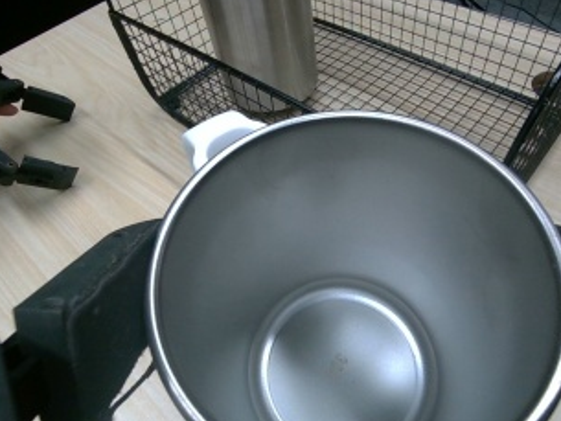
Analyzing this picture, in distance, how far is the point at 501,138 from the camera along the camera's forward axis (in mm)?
316

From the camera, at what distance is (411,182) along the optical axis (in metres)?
0.097

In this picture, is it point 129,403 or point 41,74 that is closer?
point 129,403

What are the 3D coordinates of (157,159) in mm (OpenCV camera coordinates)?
(-110, -46, 368)

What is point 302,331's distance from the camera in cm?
11.3

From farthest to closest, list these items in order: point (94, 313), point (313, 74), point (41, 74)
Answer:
point (41, 74), point (313, 74), point (94, 313)

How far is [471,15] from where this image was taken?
0.436 meters

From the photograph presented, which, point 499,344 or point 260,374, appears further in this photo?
point 260,374

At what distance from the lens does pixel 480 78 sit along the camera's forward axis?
14.12 inches

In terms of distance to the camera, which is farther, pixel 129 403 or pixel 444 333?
pixel 129 403

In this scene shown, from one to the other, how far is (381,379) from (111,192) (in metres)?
0.308

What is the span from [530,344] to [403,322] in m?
0.037

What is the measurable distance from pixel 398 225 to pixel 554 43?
414 mm

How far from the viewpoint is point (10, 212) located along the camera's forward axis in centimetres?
35.2

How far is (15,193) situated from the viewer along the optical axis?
1.194ft

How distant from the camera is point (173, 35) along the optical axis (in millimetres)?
486

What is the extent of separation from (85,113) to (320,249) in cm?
39.0

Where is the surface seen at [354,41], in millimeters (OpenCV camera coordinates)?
(81, -185, 431)

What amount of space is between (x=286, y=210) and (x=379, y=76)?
0.329 meters

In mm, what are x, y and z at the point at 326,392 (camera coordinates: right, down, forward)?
(12, 47, 102)

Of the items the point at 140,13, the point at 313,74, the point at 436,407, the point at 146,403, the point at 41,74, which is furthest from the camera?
the point at 140,13

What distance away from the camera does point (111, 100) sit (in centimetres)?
42.8

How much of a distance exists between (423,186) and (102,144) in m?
0.362
